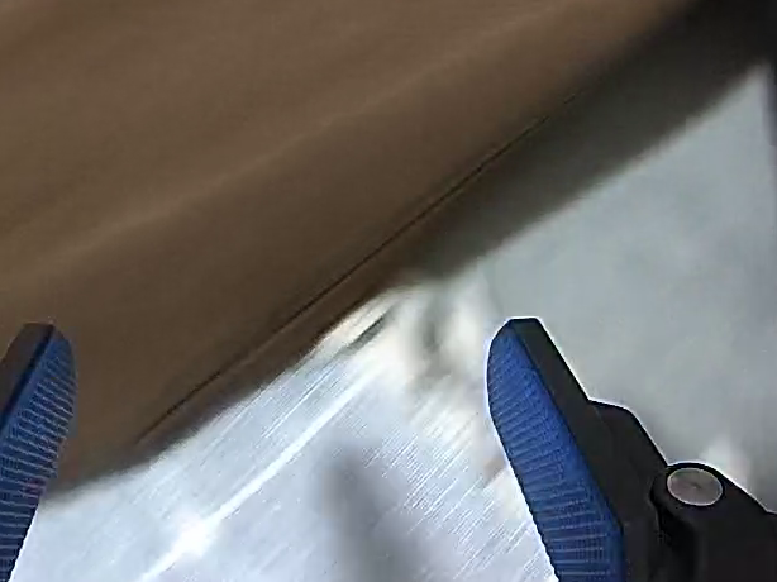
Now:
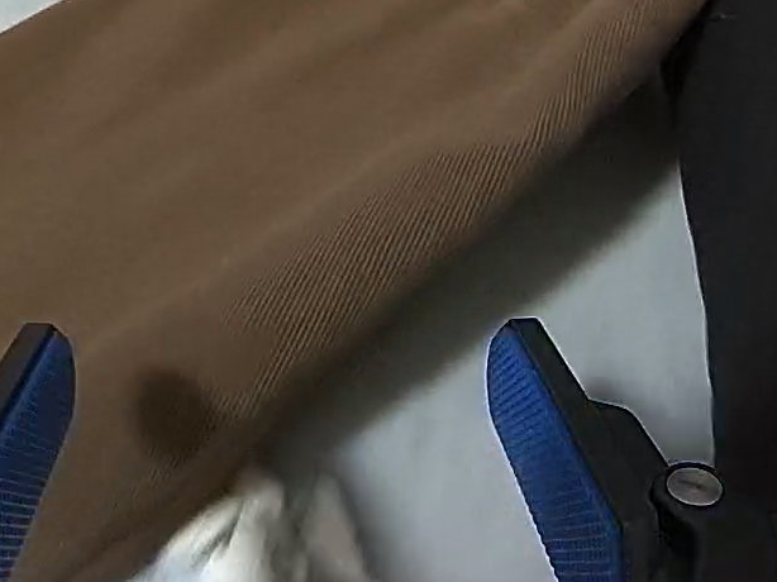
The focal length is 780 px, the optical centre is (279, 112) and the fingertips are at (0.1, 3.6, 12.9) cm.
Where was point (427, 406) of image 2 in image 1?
[553, 230]
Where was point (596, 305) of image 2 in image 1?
[692, 167]
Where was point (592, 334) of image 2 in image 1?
[688, 189]
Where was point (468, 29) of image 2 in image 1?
out of view
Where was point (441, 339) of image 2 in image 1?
[565, 178]
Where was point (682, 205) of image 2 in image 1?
[772, 89]
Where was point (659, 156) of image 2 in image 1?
[753, 43]
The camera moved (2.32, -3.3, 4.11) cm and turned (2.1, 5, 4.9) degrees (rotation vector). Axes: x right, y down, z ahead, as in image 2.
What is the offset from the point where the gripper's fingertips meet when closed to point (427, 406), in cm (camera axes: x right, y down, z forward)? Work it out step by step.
Match in image 1: (553, 230)
Lens distortion: too large to triangulate
Depth ≈ 15.2 cm
Right of the camera ≈ 3.1 cm
Down from the camera ≈ 6.1 cm
From the fingertips = (right, down, depth) − fingertips = (3.1, 6.1, 15.2) − (0.1, 3.6, 12.9) = (3.0, 2.5, 2.3) cm
Between the fingers? no
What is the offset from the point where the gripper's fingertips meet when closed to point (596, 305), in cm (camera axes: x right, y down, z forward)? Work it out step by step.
Match in image 1: (692, 167)
Lens distortion: too large to triangulate
Depth ≈ 15.3 cm
Right of the camera ≈ 6.8 cm
Down from the camera ≈ 4.1 cm
From the fingertips = (right, down, depth) − fingertips = (6.8, 4.1, 15.3) − (0.1, 3.6, 12.9) = (6.7, 0.5, 2.4) cm
Between the fingers? no
